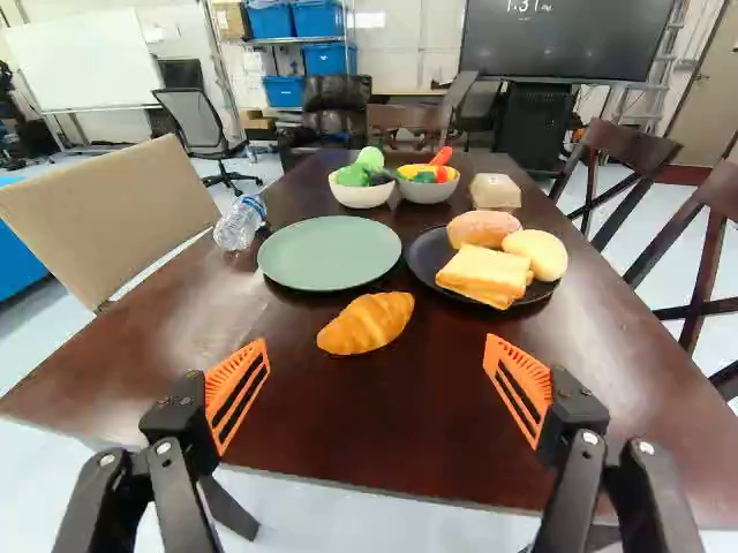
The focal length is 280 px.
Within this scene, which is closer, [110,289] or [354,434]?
[354,434]

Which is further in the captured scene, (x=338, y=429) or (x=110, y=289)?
(x=110, y=289)

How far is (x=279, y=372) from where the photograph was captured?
1.026 feet

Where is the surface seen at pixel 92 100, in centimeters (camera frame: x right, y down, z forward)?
(-371.3, -242.3, 343.5)

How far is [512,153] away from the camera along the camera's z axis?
2931 mm

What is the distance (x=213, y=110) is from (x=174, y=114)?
0.329m

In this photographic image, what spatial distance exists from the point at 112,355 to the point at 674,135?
5197 mm

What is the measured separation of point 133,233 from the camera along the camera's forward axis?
0.685 m

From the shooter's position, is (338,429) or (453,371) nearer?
(338,429)

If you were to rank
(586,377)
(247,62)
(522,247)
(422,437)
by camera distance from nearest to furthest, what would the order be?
(422,437)
(586,377)
(522,247)
(247,62)

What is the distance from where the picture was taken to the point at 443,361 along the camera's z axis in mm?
326

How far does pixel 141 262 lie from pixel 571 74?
11.821 ft

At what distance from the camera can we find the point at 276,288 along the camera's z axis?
434 mm

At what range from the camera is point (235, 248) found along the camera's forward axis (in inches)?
20.37

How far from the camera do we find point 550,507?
84 mm

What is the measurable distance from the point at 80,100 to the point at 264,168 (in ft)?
8.725

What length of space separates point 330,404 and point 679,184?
4.656 m

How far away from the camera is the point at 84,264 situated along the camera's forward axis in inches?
23.56

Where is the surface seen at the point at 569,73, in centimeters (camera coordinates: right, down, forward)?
(179.1, -201.1, 253.3)

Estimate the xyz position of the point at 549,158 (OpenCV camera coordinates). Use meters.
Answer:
(1.793, -1.349, 2.870)

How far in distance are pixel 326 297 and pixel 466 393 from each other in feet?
0.763

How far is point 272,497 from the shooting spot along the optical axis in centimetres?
79.5

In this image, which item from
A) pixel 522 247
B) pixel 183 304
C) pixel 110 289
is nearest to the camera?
pixel 183 304
